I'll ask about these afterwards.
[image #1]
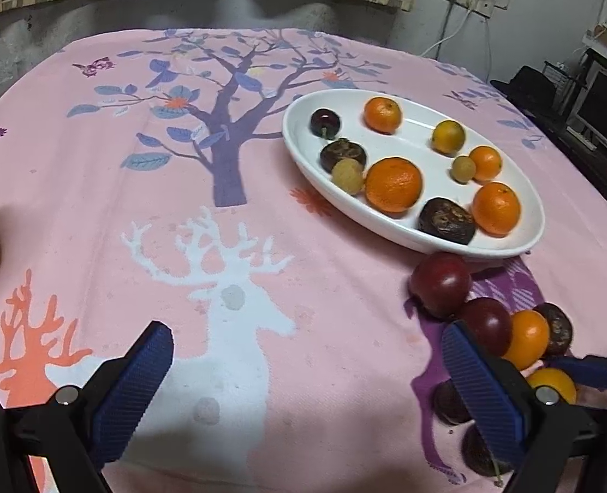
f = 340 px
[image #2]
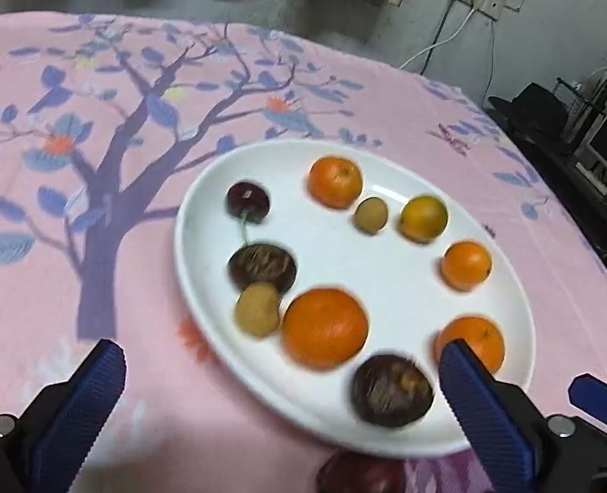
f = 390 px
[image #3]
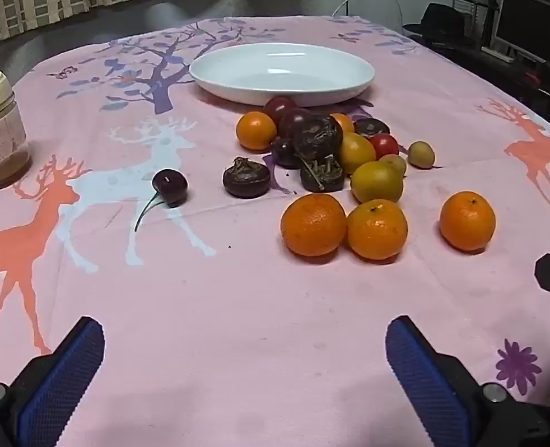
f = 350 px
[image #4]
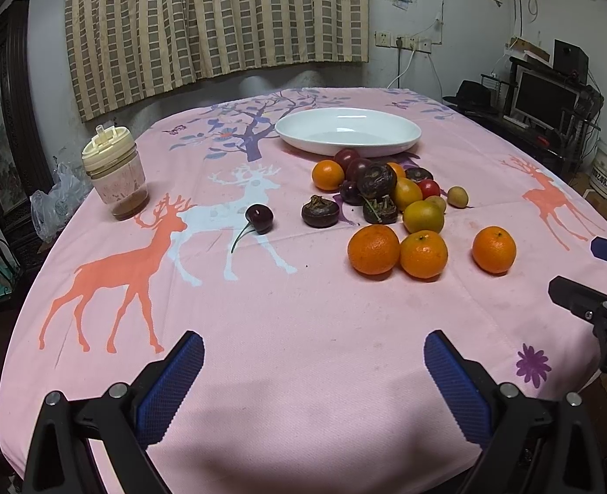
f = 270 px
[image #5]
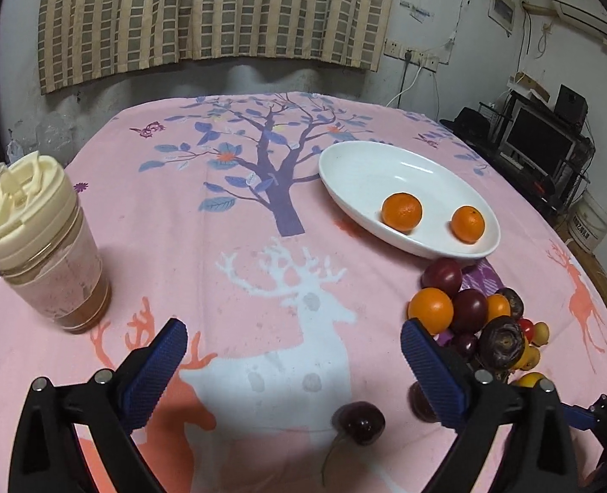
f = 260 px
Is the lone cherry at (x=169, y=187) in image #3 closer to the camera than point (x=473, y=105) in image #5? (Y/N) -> Y.
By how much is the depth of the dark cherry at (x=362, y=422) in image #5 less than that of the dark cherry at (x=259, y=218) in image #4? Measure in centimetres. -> 14 cm.
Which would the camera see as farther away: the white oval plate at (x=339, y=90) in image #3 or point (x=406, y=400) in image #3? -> The white oval plate at (x=339, y=90) in image #3.
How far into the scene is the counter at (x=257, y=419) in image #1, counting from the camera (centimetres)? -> 14 cm.
